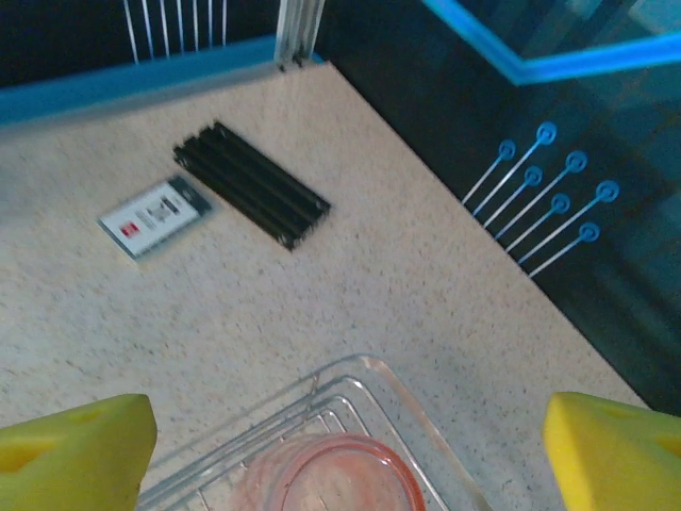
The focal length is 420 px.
From the spot at pixel (372, 280) to the pink cup at pixel (330, 481) it is 10 inches.
The estimated depth of the pink cup at pixel (330, 481) from the camera is 6 inches.
The spot at pixel (372, 280) is at a depth of 16 inches.
From where the picture was taken, the spot at pixel (200, 426) is about 12 inches away.
The spot at pixel (364, 190) lies at roughly 18 inches from the camera.
Measured from the camera, the spot at pixel (250, 85) is 19 inches away.
